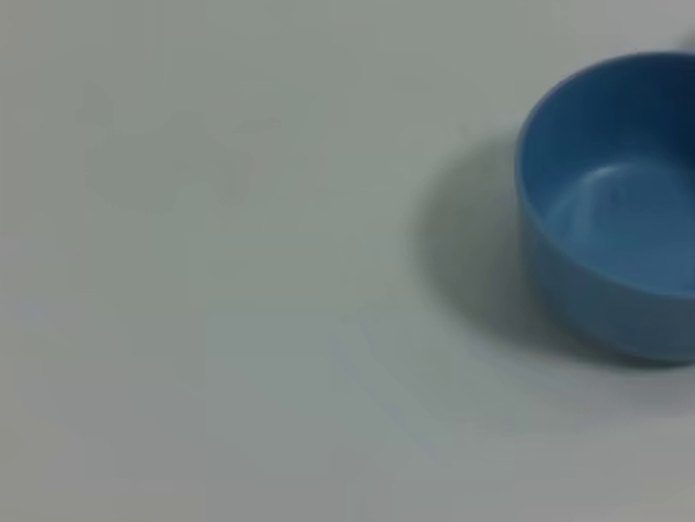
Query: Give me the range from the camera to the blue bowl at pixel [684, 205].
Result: 46.2 centimeters
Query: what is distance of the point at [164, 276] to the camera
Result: 46.8 centimeters
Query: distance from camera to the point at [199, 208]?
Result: 48.8 centimeters
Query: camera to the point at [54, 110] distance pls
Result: 52.9 centimeters
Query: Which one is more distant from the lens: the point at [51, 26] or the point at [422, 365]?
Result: the point at [51, 26]
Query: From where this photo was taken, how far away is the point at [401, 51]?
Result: 54.2 centimeters
